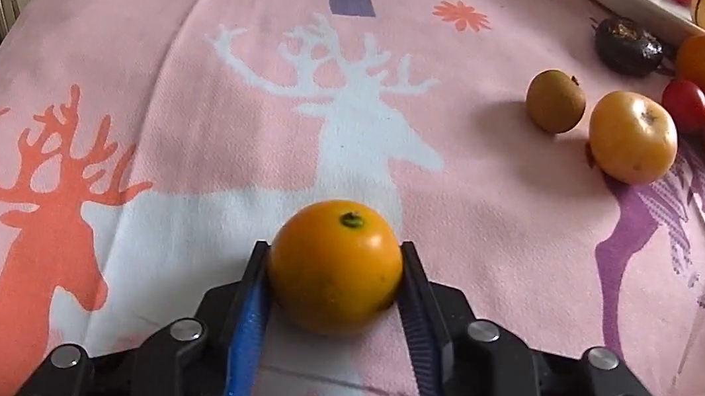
[INFO] true width of the lone orange at (335, 277): 36 mm
[INFO] the pink tablecloth at (181, 64) compared to the lone orange at (335, 277), nearer: The lone orange
